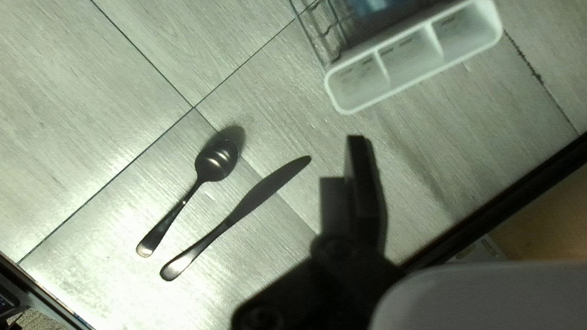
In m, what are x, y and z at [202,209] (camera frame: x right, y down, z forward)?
(-0.108, 0.053, 0.593)

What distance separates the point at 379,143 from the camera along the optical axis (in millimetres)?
557

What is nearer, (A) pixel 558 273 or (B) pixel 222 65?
(A) pixel 558 273

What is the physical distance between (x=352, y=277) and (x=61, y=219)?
1.904 feet

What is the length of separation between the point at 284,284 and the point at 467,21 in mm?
409

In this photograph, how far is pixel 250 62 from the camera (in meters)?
0.528

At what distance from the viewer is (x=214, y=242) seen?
0.609m

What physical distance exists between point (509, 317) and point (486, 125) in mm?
510

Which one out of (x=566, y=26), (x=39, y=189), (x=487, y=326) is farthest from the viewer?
(x=39, y=189)

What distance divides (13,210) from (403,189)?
0.462m

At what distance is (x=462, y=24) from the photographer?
1.478 feet

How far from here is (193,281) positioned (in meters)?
0.630

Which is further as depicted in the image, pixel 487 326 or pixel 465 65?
pixel 465 65

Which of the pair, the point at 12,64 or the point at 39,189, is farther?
the point at 39,189

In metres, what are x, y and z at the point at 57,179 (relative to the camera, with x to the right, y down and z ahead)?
(-0.274, 0.017, 0.584)

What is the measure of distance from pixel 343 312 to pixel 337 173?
1.527 ft

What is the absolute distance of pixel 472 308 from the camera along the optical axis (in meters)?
0.077

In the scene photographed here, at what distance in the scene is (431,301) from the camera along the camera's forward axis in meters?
0.079

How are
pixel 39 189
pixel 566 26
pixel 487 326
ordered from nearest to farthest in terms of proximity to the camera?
pixel 487 326 < pixel 566 26 < pixel 39 189

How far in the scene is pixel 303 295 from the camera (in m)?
0.105

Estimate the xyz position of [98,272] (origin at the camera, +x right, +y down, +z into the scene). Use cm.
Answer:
(-24.2, 13.3, 62.9)

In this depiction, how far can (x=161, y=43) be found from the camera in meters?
0.523

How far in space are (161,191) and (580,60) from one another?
19.21 inches
